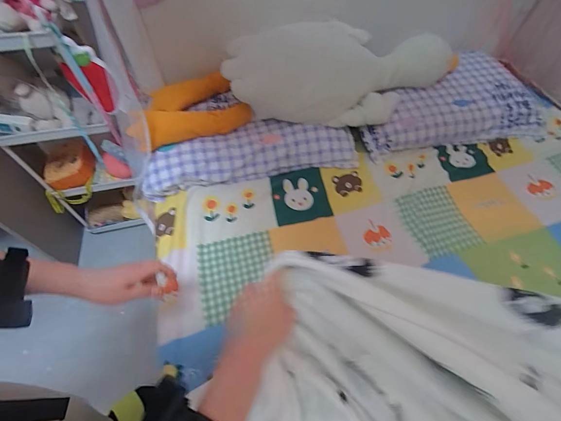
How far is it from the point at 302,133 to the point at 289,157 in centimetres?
9.2

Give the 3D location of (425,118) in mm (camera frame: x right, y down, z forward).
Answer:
(513, -326, 1011)

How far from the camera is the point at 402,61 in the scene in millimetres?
1030

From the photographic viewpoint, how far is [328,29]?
95.6 cm

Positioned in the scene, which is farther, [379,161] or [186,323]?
[379,161]

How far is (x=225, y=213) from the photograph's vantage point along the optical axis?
2.713 feet

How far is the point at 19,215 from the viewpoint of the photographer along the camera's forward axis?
1155 mm

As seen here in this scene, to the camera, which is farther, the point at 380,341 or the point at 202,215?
the point at 202,215

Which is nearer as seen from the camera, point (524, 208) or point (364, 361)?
point (364, 361)

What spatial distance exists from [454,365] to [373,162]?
0.713 metres

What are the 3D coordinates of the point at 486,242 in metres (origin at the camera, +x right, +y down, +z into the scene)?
(0.584, 0.092, 0.809)

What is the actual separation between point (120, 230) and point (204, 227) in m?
0.810

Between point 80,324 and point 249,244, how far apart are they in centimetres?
90.0

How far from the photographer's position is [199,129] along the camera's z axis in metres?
0.870

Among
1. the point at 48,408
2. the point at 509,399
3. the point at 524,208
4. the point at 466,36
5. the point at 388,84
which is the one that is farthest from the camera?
the point at 466,36

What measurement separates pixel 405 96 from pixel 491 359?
0.915 meters

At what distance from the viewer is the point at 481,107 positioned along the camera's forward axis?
1044 mm

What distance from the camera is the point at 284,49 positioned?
94.9cm

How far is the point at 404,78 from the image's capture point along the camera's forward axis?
3.420 ft

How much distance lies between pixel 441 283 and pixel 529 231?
0.643 meters

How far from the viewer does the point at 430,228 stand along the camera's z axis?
0.821 meters

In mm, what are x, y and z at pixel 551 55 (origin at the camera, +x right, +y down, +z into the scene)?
(1162, -666, 1225)

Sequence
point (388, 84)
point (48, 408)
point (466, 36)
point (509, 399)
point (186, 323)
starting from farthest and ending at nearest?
point (466, 36)
point (388, 84)
point (186, 323)
point (48, 408)
point (509, 399)
